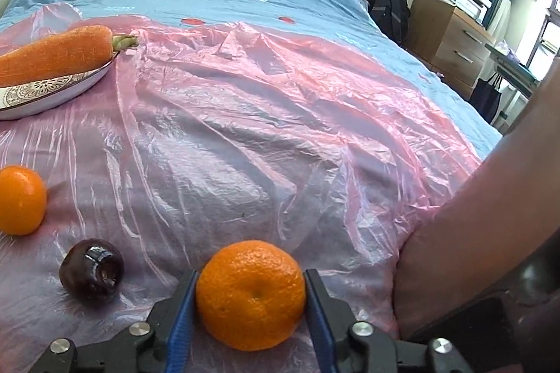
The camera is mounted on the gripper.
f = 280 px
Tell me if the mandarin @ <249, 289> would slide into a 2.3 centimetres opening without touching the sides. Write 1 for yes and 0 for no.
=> 0
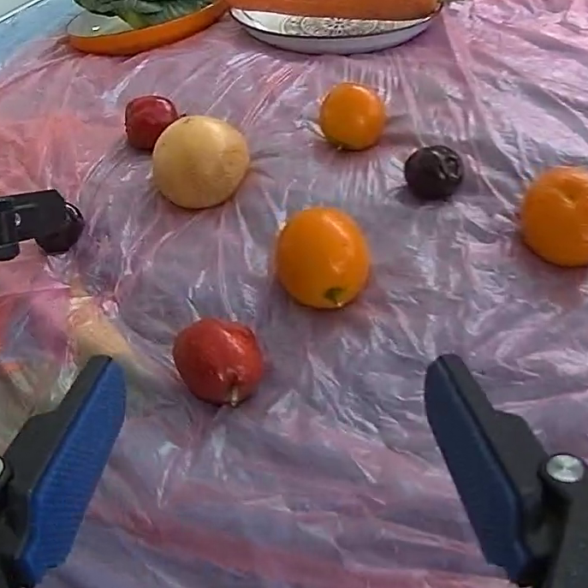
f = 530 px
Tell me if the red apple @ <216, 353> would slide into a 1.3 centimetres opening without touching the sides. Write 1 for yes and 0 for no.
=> 0
